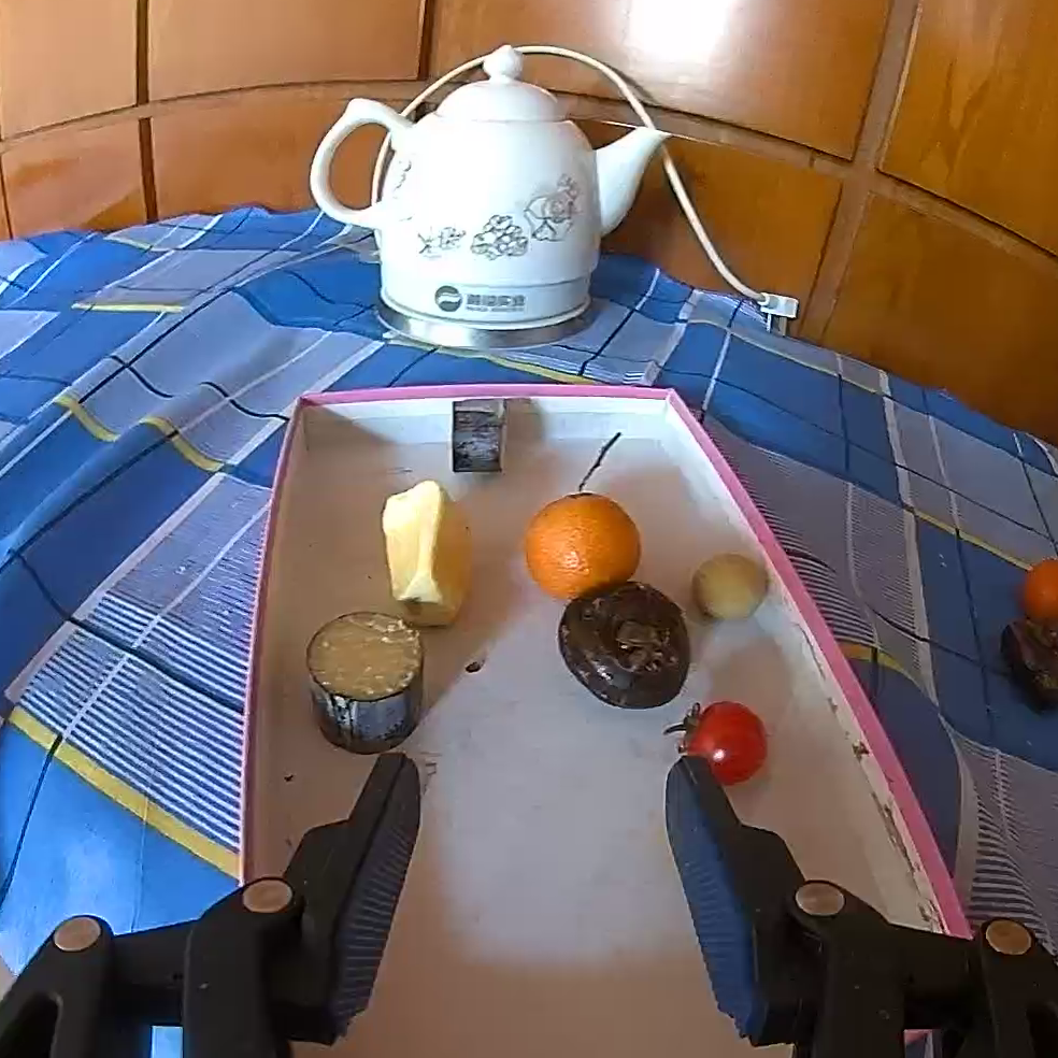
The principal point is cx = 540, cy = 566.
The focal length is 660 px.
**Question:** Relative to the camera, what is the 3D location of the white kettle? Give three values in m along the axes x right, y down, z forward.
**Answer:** [-0.027, -0.223, 0.338]

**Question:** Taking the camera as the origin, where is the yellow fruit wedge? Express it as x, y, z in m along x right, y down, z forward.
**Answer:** [-0.036, -0.018, 0.214]

